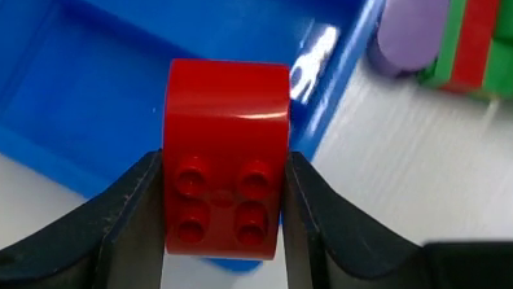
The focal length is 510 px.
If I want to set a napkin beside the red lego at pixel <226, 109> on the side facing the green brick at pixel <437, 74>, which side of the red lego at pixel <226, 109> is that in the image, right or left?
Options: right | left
right
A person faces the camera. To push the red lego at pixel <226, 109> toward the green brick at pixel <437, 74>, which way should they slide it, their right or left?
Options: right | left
left
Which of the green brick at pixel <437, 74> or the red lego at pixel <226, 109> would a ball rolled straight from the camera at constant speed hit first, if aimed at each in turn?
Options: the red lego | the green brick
the red lego
